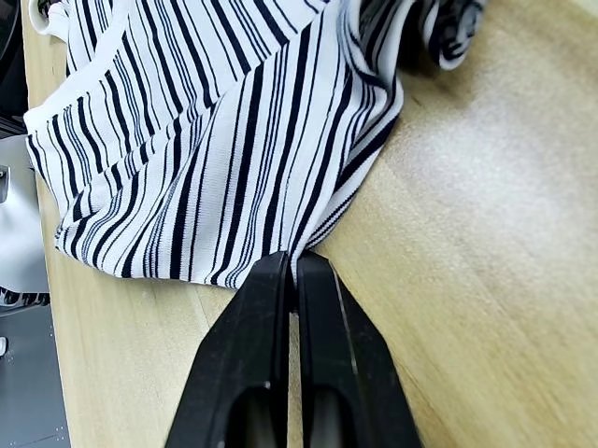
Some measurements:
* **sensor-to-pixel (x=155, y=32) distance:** 14.8 cm
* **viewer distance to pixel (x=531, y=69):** 6.7 cm
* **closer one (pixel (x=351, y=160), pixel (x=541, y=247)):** Pixel (x=541, y=247)
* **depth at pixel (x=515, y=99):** 6.8 cm
